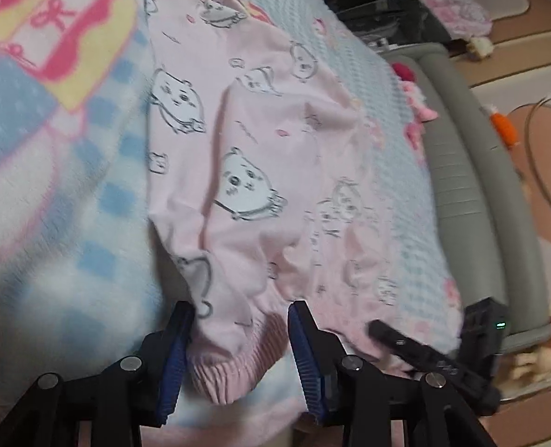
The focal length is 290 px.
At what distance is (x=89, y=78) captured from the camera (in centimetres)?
8.9

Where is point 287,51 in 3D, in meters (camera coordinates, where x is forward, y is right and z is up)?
(0.221, 0.015, 0.151)

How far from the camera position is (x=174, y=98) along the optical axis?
13.1 centimetres

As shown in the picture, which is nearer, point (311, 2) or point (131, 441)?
point (131, 441)

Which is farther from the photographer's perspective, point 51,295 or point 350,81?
point 350,81

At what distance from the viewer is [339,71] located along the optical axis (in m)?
0.682

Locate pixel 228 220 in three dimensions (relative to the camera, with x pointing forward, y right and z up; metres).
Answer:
(0.121, -0.020, 0.002)

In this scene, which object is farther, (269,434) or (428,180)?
(428,180)

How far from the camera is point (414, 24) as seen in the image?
1.796m

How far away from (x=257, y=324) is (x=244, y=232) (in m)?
0.039

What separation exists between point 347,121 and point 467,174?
1.017 m

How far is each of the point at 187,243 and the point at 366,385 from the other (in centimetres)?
8.2

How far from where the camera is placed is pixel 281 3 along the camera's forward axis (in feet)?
1.615

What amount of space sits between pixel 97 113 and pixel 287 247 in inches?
4.10

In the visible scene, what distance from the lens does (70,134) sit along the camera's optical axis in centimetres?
7.4

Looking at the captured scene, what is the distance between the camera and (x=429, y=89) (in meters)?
1.192

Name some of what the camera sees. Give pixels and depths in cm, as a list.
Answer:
- pink pyjama bottoms (246,168): 14.4 cm

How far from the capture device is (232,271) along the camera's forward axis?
0.113 meters
